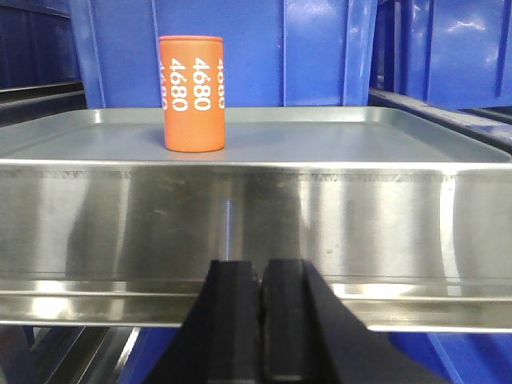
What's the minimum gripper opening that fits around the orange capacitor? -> Around 44mm, I'd say.
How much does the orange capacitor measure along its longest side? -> around 80mm
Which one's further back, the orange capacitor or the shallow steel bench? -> the orange capacitor
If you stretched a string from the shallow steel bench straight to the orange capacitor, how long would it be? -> Around 138mm.
